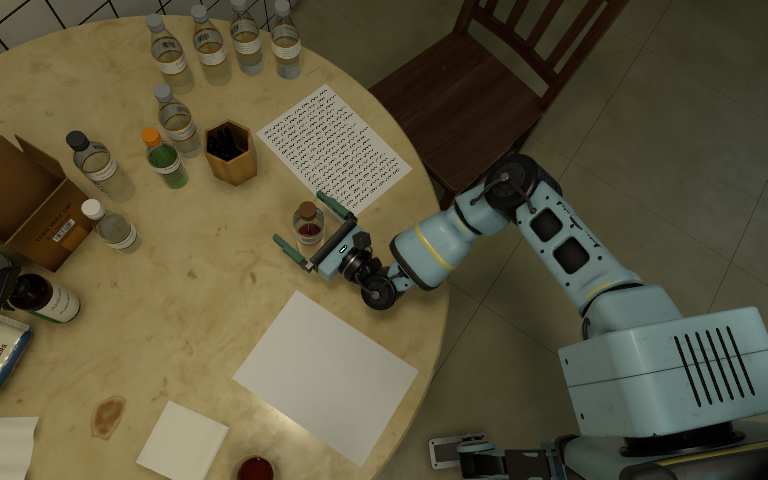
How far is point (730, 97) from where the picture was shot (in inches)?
91.47

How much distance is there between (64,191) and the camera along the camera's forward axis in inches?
37.07

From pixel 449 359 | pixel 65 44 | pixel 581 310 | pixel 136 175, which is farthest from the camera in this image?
pixel 449 359

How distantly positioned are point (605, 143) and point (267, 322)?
5.580 feet

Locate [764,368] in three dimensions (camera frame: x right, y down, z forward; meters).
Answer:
(0.379, 0.128, 0.525)

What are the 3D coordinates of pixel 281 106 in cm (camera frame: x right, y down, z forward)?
(-23.7, -30.9, 122.0)

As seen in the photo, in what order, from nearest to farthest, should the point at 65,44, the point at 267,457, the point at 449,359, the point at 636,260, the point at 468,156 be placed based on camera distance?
the point at 267,457
the point at 65,44
the point at 468,156
the point at 449,359
the point at 636,260

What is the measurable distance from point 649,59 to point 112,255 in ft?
7.582

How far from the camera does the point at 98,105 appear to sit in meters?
1.173

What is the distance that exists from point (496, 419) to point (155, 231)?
1248mm

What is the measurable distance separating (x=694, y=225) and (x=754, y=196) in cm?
32.3

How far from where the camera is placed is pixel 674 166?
7.128 feet

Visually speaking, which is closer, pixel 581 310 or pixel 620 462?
pixel 620 462

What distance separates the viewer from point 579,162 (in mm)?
2132

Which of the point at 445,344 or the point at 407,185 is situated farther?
the point at 445,344

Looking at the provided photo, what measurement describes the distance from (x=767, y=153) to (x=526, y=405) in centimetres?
154.5

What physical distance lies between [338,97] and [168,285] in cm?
56.8

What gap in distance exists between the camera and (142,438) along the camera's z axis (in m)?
0.961

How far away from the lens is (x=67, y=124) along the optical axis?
3.774 feet

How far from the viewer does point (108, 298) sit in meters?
1.037

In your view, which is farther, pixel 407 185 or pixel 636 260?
pixel 636 260

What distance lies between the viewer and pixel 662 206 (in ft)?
6.901

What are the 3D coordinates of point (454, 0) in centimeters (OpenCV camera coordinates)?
(31.4, -106.6, 234.6)
